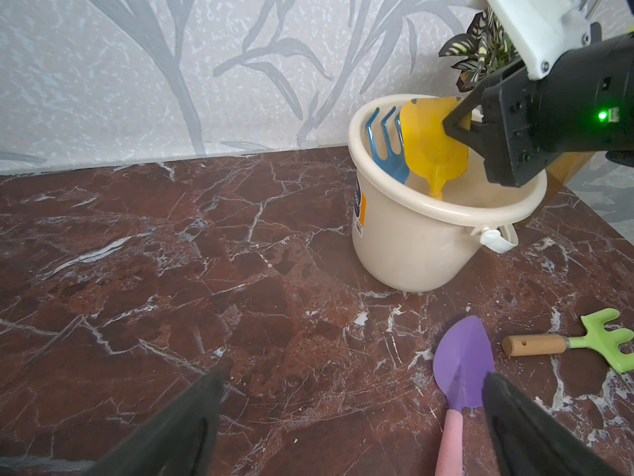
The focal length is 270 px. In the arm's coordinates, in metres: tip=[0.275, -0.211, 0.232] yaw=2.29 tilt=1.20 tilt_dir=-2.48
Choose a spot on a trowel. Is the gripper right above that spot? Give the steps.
Trowel: pixel (462, 362)
Going straight down, the gripper lands at: (316, 452)
Offset right in the image ≈ 0.173 m
Offset up in the image ≈ 0.084 m
Image right, in the arm's axes = (cos(yaw), sin(yaw)) = (cos(2.29), sin(2.29)) = (-0.659, 0.752)
Image up, in the arm's axes = (-sin(yaw), cos(yaw)) = (-0.752, -0.659)
Move = offset right × image right + offset up × image up = 0.173 × (-0.659, 0.752) + 0.084 × (-0.752, -0.659) = (-0.177, 0.075) m
New position = tip + move = (0.275, -0.211) + (-0.177, 0.075) = (0.098, -0.136) m
Distance to move = √((-0.177)² + 0.075²) = 0.192 m
Lined up (within 0.02 m)? 0.192 ≥ 0.02, so no
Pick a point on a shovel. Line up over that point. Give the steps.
Shovel: pixel (433, 140)
Going straight down, the gripper lands at: (316, 452)
Offset right in the image ≈ 0.091 m
Offset up in the image ≈ 0.224 m
Image right, in the arm's axes = (cos(yaw), sin(yaw)) = (cos(2.29), sin(2.29)) = (-0.659, 0.752)
Image up, in the arm's axes = (-sin(yaw), cos(yaw)) = (-0.752, -0.659)
Move = offset right × image right + offset up × image up = 0.091 × (-0.659, 0.752) + 0.224 × (-0.752, -0.659) = (-0.228, -0.079) m
New position = tip + move = (0.275, -0.211) + (-0.228, -0.079) = (0.047, -0.290) m
Distance to move = √((-0.228)² + (-0.079)²) = 0.241 m
Lined up before moving (within 0.02 m)? 0.241 ≥ 0.02, so no
